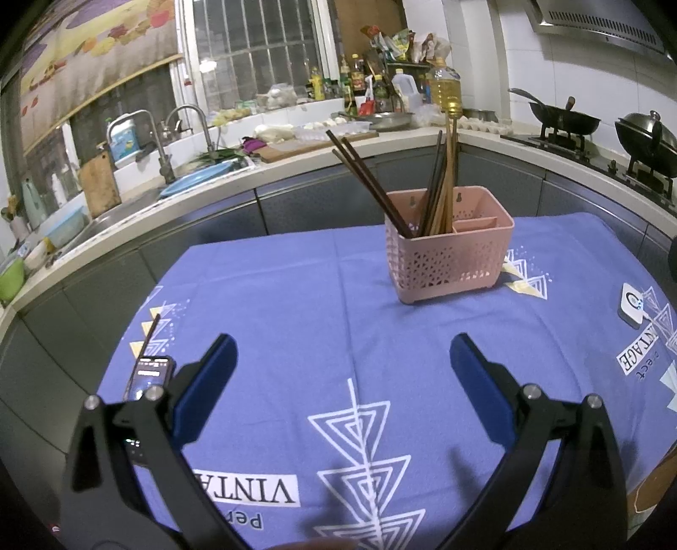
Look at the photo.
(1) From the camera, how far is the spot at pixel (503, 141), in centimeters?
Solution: 67.1
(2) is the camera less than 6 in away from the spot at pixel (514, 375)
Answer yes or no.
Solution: No.
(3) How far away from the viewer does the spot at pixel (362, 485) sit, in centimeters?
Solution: 17.5
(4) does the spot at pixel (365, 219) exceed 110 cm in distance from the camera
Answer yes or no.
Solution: No.
